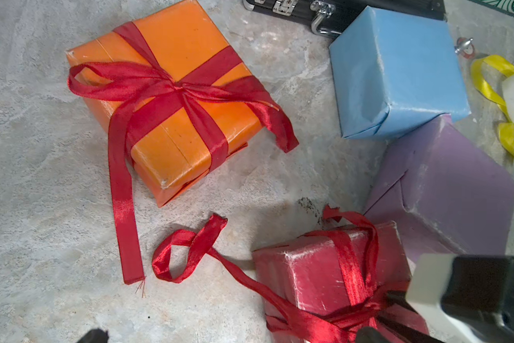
Considering the location of the orange box at pixel (x=185, y=39), what displacement along the camera's left/right, up/down and forward/back would the red ribbon at pixel (x=138, y=82) need to reach it? Roughly is fine.
0.03 m right / 0.05 m up / 0.03 m forward

In this wrist-camera shot, is the lilac box at pixel (x=443, y=189) to the right or the left of the red ribbon at pixel (x=138, y=82)?
Right

Vertical direction only, in the image: which way is the lilac box at pixel (x=443, y=189) from the red ribbon at pixel (x=138, y=82), up or down?
Down

